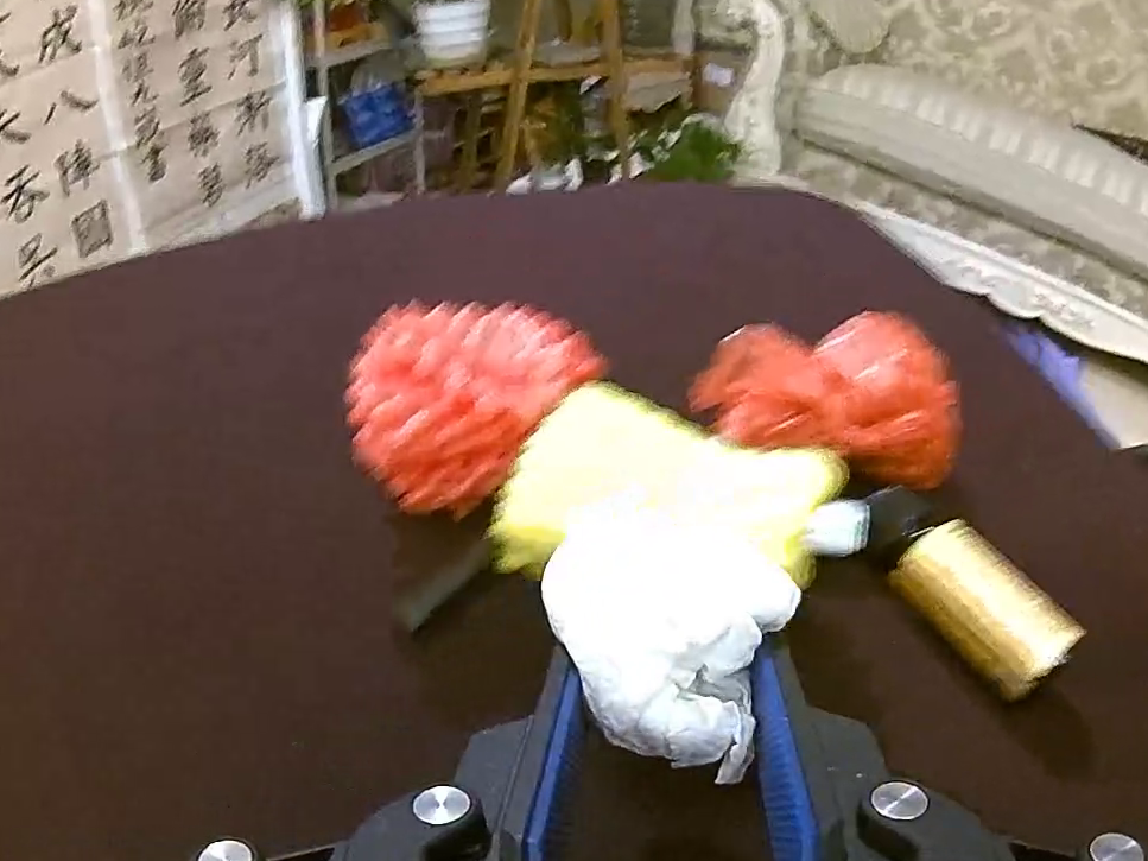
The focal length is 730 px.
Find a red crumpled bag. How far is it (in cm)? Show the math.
Location: (837, 401)
Edges: (714, 351), (960, 419)
Apparent size = sqrt((960 - 714)^2 + (419 - 351)^2) = 255 px
Actual size ≈ 7.6 cm
Depth = focal length * actual size / apparent size = 730 * 7.6 / 255 = 21.8 cm
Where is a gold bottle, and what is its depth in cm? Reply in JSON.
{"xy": [985, 609], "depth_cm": 17.2}
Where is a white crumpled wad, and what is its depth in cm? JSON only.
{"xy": [665, 627], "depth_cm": 10.8}
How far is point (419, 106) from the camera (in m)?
1.402
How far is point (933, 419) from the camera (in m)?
0.200
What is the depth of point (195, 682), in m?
0.150
